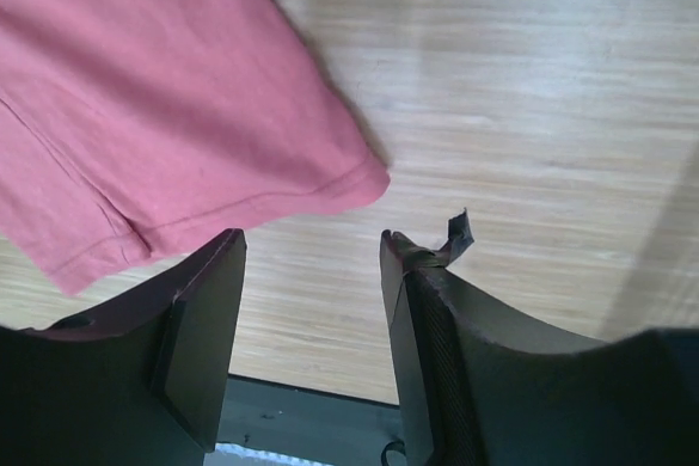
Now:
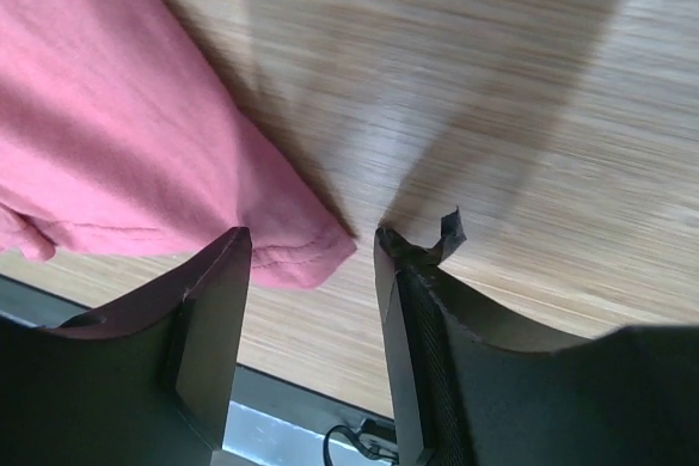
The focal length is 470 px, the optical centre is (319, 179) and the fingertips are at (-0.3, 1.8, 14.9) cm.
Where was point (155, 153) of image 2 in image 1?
[254, 120]
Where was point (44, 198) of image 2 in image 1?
[151, 201]
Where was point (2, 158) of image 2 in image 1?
[131, 160]
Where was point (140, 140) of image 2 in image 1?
[245, 111]
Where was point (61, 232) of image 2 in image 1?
[157, 237]
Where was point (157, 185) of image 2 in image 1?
[250, 150]
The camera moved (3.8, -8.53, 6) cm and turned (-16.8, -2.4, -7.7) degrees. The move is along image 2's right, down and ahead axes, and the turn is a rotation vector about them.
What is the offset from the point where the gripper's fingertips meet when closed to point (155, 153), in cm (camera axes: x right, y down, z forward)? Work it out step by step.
Match in image 1: (254, 120)
Lens distortion: small
Corrected for the turn = (254, 120) rotated by (16.8, 2.4, 7.7) degrees = (288, -37)
Parallax in y = -37 − 153 = -190 px
Pixels from centre = -37 − 179 = -216 px
Depth = (focal length × move down − pixels from centre × move ahead) ÷ parallax = (470 × (-8.53) − (-216) × 6) ÷ (-190) = (-4009.1 − (-1296)) ÷ (-190) = -2713.1 ÷ (-190) = 14.3 cm
Right of the camera = (x − centre x) × depth ÷ focal length = (155 − 319) × 14.3 ÷ 470 = -5.0 cm
Down from the camera = (y − centre y) × depth ÷ focal length = (153 − 179) × 14.3 ÷ 470 = -0.8 cm
Offset = (right, down, depth) − fingertips = (-5.0, -0.8, 14.3) − (-0.3, 1.8, 14.9) = (-4.7, -2.6, -0.6) cm
Between the fingers? no
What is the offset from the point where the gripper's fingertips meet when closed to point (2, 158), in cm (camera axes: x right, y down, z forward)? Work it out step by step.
Match in image 1: (131, 160)
Lens distortion: small
Corrected for the turn = (131, 160) rotated by (16.8, 2.4, 7.7) degrees = (156, -8)
Parallax in y = -8 − 158 = -166 px
Pixels from centre = -8 − 179 = -187 px
Depth = (focal length × move down − pixels from centre × move ahead) ÷ parallax = (470 × (-8.53) − (-187) × 6) ÷ (-166) = (-4009.1 − (-1122)) ÷ (-166) = -2887.1 ÷ (-166) = 17.4 cm
Right of the camera ≈ -11.9 cm
Down from the camera ≈ -0.8 cm
Offset = (right, down, depth) − fingertips = (-11.9, -0.8, 17.4) − (-0.3, 1.8, 14.9) = (-11.6, -2.6, 2.5) cm
Between the fingers? no
